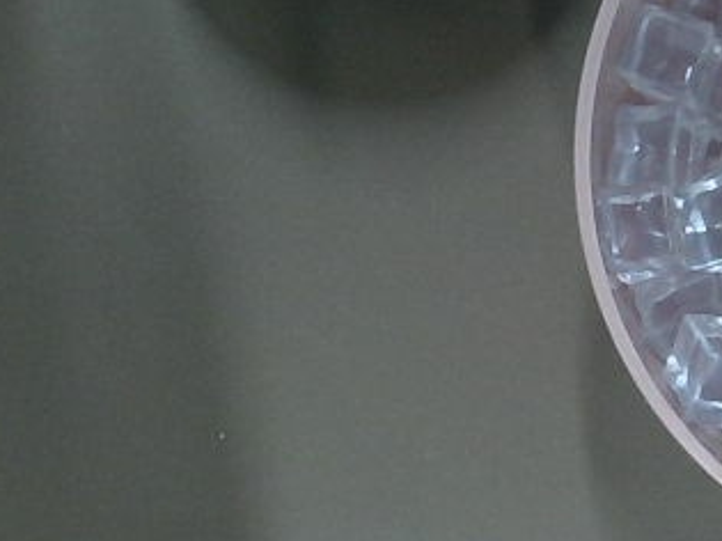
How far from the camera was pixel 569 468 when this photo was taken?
1.076ft

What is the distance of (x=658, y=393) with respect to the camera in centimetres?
23.5

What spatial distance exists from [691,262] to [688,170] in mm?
25

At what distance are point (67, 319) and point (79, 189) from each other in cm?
4.1

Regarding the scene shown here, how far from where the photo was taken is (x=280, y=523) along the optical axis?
1.099 feet

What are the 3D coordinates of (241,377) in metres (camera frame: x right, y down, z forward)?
(-0.037, 0.034, 0.338)

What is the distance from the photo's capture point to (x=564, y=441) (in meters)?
0.329

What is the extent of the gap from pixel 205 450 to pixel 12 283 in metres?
0.078

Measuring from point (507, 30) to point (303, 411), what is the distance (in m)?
0.136

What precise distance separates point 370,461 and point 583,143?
0.458ft

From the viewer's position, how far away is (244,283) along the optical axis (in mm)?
339

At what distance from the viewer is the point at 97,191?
0.344 metres

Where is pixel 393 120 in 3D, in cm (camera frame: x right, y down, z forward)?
(1.0, -4.7, 33.8)

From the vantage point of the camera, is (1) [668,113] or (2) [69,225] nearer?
(1) [668,113]

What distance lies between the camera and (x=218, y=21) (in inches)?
13.52

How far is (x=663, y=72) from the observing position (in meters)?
0.269

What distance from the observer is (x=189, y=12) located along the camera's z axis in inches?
13.56

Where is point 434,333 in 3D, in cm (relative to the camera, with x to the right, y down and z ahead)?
(2.3, 2.0, 33.4)

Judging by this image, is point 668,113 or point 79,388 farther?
point 79,388

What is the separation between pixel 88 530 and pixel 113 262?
0.084 metres

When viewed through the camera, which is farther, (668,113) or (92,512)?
(92,512)
